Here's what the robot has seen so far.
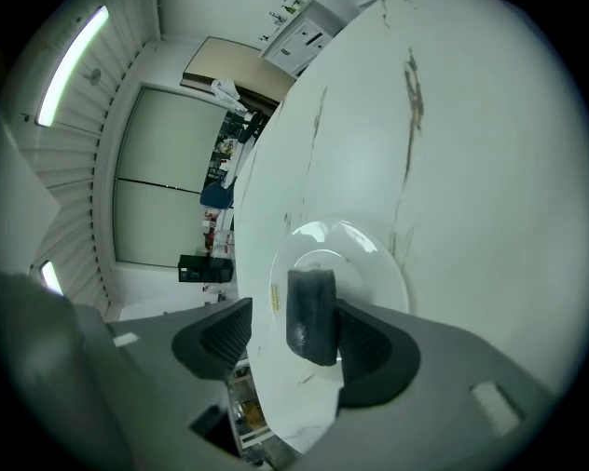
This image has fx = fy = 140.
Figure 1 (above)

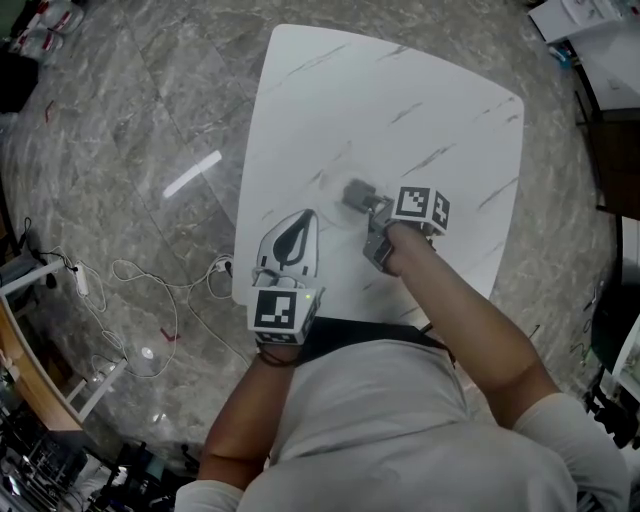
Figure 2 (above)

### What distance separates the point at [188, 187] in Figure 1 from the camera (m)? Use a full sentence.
The distance from the camera to the point at [188, 187] in Figure 1 comes out to 2.45 m.

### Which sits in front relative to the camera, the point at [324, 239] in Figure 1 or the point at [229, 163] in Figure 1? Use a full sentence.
Looking at the point at [324, 239] in Figure 1 and the point at [229, 163] in Figure 1, the camera sits closer to the point at [324, 239] in Figure 1.

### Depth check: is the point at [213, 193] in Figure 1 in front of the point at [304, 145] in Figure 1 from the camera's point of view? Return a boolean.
False

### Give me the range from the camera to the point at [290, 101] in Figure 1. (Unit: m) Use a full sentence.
The point at [290, 101] in Figure 1 appears at a camera distance of 0.24 m.

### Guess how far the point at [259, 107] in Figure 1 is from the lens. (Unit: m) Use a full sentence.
Looking through the camera, the point at [259, 107] in Figure 1 is about 2.16 m away.

